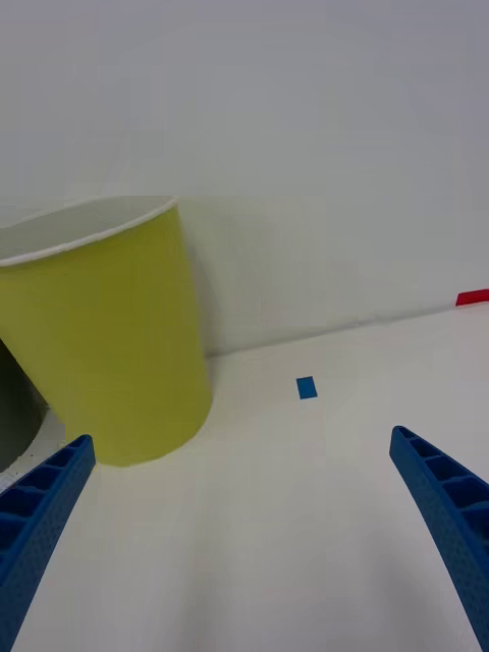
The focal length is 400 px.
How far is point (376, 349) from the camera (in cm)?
49.2
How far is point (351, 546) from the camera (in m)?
0.29
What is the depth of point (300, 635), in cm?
24.4
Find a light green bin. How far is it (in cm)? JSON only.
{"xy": [107, 332], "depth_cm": 32.1}
